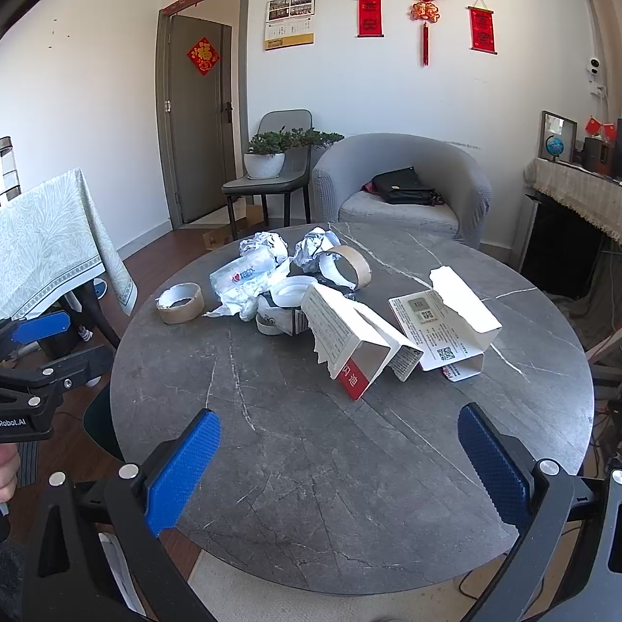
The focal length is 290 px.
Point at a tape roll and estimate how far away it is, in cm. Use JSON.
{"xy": [178, 296], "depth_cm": 28.5}
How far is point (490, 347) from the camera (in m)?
0.233
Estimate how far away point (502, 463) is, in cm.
7.2
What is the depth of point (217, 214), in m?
2.395
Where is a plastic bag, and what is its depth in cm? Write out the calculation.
Position in the image: (239, 282)
Edges: (215, 317), (269, 249)
Size in pixels = √((269 − 215)² + (317 − 249)²) = 87 px
Actual size ≈ 6.9 cm
Distance from the camera = focal length × actual size ÷ size in pixels = 290 × 6.9 ÷ 87 = 23.0 cm
